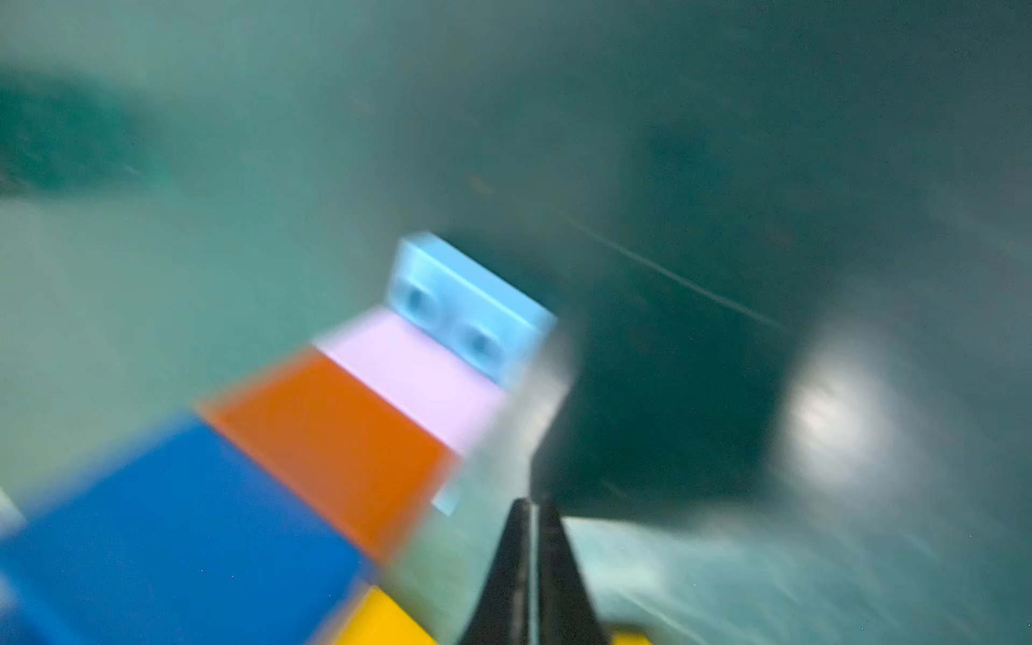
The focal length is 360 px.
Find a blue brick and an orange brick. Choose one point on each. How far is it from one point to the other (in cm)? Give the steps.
Blue brick: at (464, 305), depth ≈ 7.3 cm
Orange brick: at (360, 462), depth ≈ 5.5 cm
Offset across the image ≈ 2.6 cm
Depth offset = 7.3 − 5.5 = 1.8 cm
Straight-line distance = √(offset across the image² + depth offset²) = √(2.6² + 1.8²) = 3.2 cm
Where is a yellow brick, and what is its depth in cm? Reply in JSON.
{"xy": [381, 623], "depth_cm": 14.1}
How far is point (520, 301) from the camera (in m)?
0.076
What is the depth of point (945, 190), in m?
0.051
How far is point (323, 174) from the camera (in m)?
0.089
